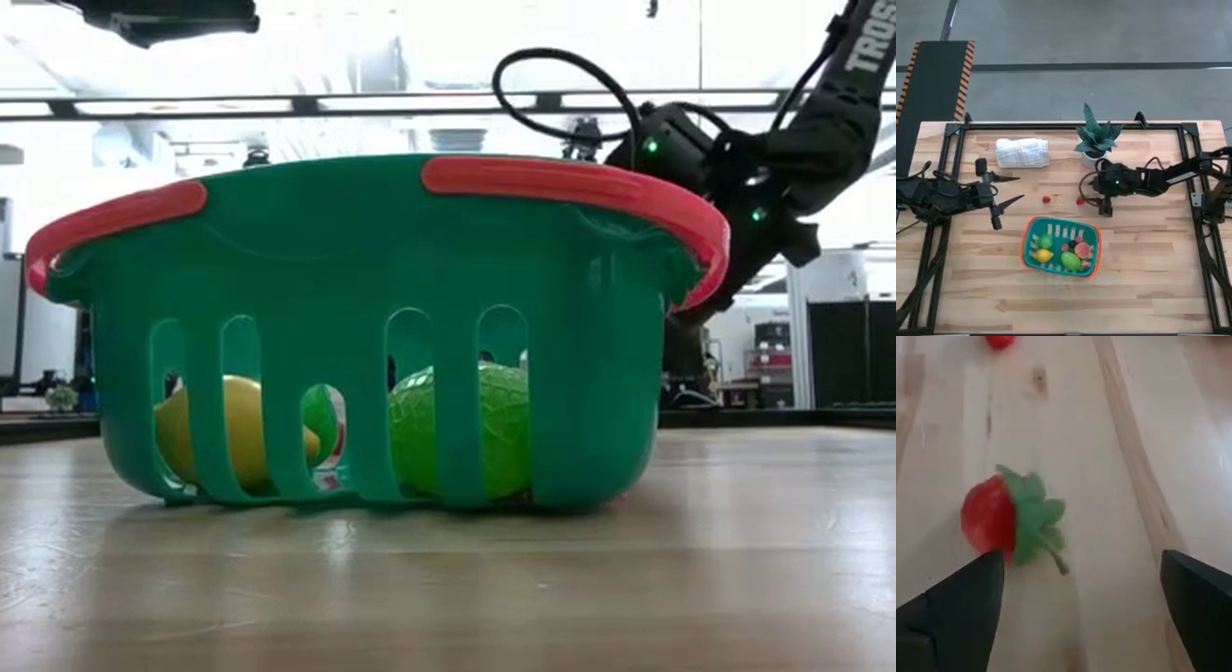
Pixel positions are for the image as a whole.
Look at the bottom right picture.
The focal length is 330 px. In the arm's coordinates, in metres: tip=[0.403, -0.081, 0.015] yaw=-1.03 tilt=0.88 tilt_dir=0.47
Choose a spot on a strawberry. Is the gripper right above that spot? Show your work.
Strawberry: at (1007, 517)
Going straight down, the gripper lands at: (1080, 587)
Offset right in the picture: about -0.030 m
Offset up in the picture: about 0.024 m
Picture right, in the arm's axes = (cos(yaw), sin(yaw)) = (cos(-1.03), sin(-1.03)) = (0.515, -0.857)
Picture up, in the arm's axes = (-sin(yaw), cos(yaw)) = (0.857, 0.515)
Move = offset right * picture right + offset up * picture up = -0.030 * (0.515, -0.857) + 0.024 * (0.857, 0.515) = (0.005, 0.038) m
Target = tip + move = (0.403, -0.081) + (0.005, 0.038) = (0.408, -0.043) m
Length of the move = sqrt(0.005^2 + 0.038^2) = 0.038 m
Lined up (within 0.02 m)? 0.038 >= 0.02, so no
